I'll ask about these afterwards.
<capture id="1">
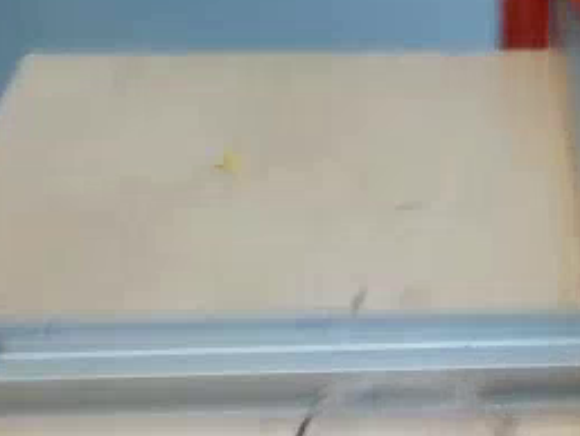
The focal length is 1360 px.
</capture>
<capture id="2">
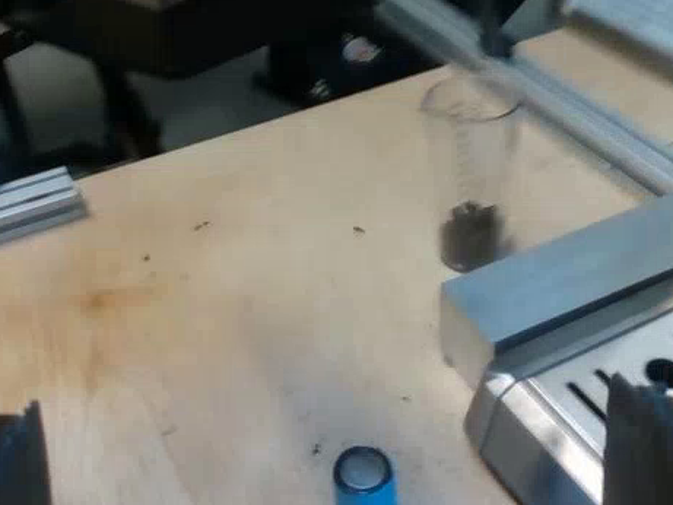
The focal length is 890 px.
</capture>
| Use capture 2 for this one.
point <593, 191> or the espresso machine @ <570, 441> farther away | Point <593, 191> |
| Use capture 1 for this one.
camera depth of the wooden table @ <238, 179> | 61.5 centimetres |
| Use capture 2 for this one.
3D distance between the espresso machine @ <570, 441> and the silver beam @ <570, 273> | 11.4 centimetres |
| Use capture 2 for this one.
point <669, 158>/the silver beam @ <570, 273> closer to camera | The silver beam @ <570, 273> |
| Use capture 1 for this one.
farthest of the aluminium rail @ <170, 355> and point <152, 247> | Point <152, 247> |
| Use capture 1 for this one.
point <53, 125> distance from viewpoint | 66.6 centimetres |
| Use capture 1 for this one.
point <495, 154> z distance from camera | 61.5 centimetres |
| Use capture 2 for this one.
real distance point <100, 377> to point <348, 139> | 27.4 centimetres |
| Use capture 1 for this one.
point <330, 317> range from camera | 49.1 centimetres |
